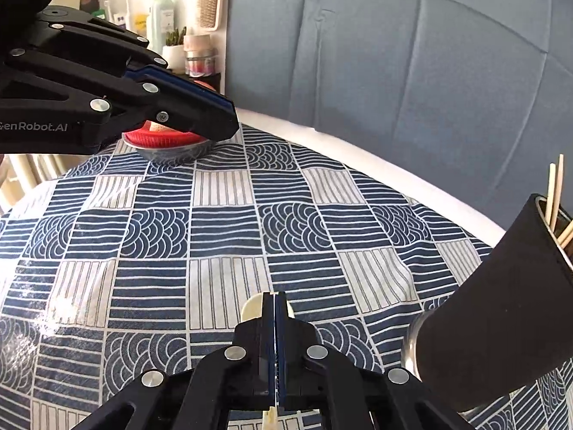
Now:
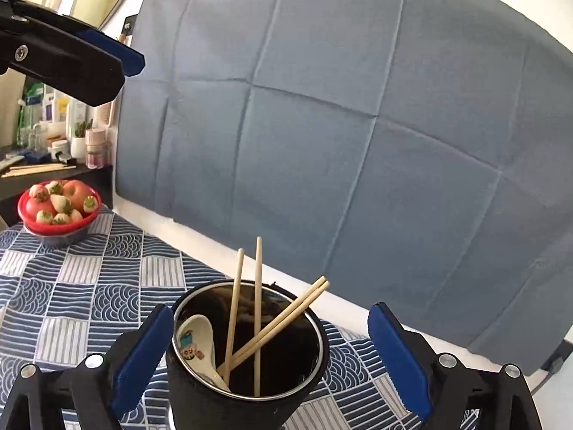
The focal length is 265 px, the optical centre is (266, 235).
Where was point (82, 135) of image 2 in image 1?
[177, 42]
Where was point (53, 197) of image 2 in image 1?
hidden
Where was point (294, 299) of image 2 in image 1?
[572, 221]
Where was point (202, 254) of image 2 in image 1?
[365, 166]
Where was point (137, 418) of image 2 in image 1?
hidden
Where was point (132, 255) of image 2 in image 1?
[287, 167]
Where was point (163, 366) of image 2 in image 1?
[385, 306]
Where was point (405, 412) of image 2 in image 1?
hidden
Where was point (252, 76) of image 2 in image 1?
out of view
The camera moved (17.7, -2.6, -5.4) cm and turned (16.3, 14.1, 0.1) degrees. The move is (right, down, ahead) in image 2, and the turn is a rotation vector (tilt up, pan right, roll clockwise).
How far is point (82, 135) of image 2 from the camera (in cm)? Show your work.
In image 1: (177, 42)
Lens distortion: too large to triangulate
Depth ≈ 55.6 cm
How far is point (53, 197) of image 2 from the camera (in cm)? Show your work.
In image 1: hidden, so can't triangulate
Depth ≈ 35.1 cm
